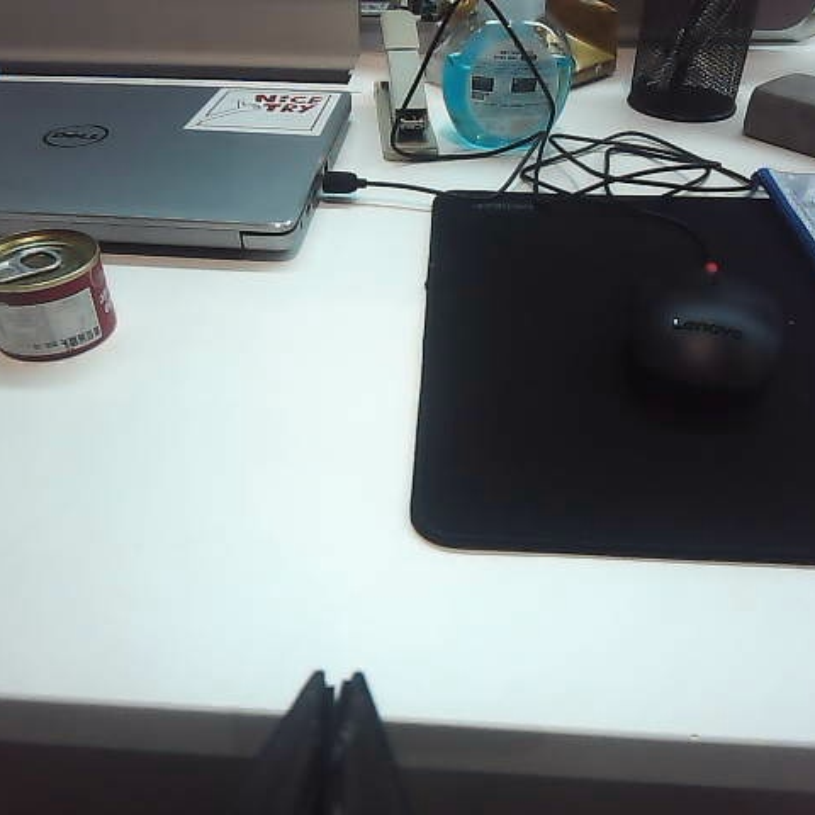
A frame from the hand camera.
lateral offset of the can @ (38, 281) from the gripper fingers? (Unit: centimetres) Roughly 15.3 cm left.
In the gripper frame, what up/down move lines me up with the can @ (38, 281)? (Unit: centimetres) The gripper should go 4.4 cm down.
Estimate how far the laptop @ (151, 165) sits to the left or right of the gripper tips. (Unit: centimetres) 15.5 cm left, more or less.
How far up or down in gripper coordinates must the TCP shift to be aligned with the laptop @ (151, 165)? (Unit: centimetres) It's 3.8 cm down.
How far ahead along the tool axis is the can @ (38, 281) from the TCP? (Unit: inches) Approx. 9.5 in.
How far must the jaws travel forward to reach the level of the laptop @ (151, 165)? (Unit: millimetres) I'd say 404 mm.
